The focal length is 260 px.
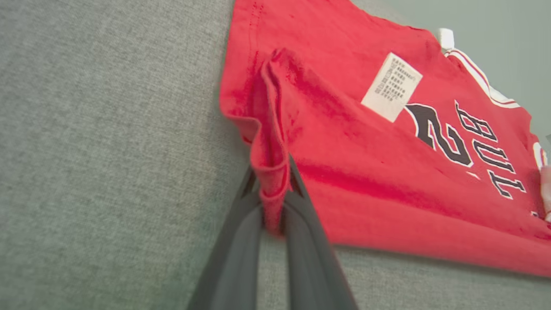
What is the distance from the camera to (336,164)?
0.132 metres

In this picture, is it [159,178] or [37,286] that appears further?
[159,178]

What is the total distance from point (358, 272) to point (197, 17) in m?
0.159

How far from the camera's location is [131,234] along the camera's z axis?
88 millimetres

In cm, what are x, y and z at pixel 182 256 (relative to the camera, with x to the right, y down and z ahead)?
(-3.4, 3.7, 9.3)

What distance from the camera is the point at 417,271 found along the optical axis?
148 mm

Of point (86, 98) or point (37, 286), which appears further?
point (86, 98)

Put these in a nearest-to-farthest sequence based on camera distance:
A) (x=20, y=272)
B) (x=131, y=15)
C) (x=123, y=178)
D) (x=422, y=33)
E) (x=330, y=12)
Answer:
(x=20, y=272) → (x=123, y=178) → (x=131, y=15) → (x=330, y=12) → (x=422, y=33)

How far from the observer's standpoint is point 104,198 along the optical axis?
8.7cm

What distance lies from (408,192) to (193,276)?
0.409ft

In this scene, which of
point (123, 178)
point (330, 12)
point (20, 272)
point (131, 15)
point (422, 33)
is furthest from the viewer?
point (422, 33)

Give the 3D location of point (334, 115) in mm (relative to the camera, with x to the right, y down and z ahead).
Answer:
(34, -23, 150)

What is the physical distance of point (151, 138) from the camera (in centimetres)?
10.2

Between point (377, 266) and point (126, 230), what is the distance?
11.7 cm

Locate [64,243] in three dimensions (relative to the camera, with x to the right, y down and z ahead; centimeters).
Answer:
(-6.7, 2.8, 7.8)

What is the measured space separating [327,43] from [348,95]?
4.6 centimetres

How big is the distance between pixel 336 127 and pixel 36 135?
0.444 feet

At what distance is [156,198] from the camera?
0.095 m

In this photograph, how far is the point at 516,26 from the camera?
642mm

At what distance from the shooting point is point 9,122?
8.0 cm

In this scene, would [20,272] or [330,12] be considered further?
[330,12]

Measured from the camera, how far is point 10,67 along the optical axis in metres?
0.085

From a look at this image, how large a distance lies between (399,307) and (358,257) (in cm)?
3.3
